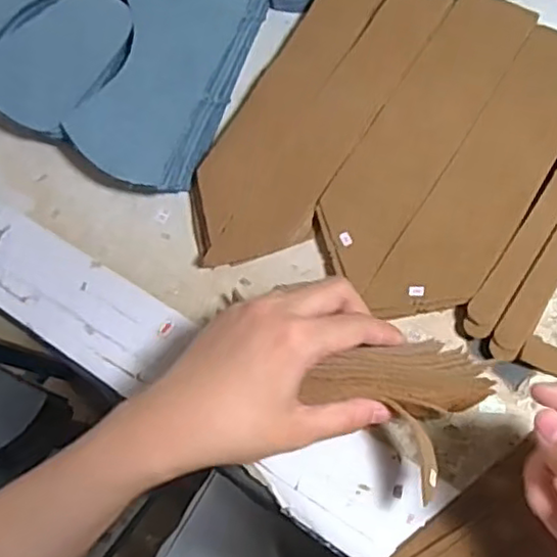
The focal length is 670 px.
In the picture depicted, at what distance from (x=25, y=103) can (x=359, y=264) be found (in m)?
0.236

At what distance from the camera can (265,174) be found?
41.5 centimetres

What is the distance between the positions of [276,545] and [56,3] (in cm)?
43.4

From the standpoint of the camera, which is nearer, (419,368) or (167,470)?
(167,470)

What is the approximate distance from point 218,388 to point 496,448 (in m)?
0.163

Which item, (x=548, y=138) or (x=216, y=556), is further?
(x=216, y=556)

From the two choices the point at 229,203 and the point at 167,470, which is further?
the point at 229,203

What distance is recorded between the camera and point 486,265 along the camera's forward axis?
382mm

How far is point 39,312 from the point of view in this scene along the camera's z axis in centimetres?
41.3

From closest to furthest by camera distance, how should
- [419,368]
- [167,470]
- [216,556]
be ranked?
[167,470], [419,368], [216,556]

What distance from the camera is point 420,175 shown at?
407 mm

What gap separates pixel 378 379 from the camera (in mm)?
344

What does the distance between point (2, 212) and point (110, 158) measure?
8.3cm

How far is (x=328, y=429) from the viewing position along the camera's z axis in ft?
1.042

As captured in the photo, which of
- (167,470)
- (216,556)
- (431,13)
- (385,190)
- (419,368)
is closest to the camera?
(167,470)

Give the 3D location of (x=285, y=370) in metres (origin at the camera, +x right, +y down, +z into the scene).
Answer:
(0.004, 0.042, 0.302)

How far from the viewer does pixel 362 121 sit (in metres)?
0.426

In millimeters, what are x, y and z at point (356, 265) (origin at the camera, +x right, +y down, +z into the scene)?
(47, -7, 390)

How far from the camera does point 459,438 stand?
14.19 inches

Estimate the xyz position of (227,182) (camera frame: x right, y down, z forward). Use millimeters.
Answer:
(-30, -58, 414)

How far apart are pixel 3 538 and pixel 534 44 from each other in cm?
42.4

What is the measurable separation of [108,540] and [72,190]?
0.820 metres

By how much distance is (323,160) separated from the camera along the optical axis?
0.418 m
